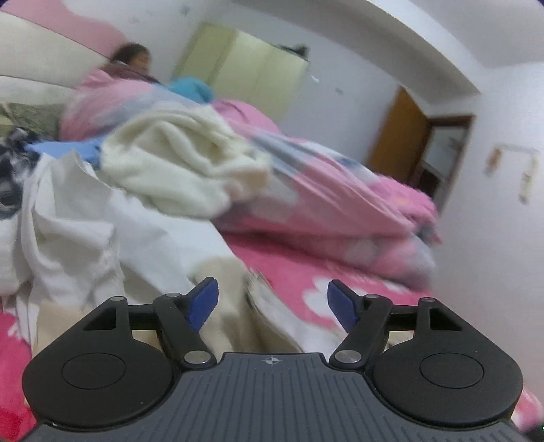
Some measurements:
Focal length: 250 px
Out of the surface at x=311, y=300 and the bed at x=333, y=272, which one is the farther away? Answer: the bed at x=333, y=272
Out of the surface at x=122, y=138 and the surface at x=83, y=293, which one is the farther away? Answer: the surface at x=122, y=138
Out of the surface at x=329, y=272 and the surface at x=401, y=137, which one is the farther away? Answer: the surface at x=401, y=137
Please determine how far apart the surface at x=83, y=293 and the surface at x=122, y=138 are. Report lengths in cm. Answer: 27.1 centimeters
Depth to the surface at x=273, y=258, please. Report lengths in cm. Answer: 63.4 centimeters
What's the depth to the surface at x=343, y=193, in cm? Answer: 64.1 centimeters
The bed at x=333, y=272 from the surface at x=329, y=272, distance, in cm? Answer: 2.0 centimeters
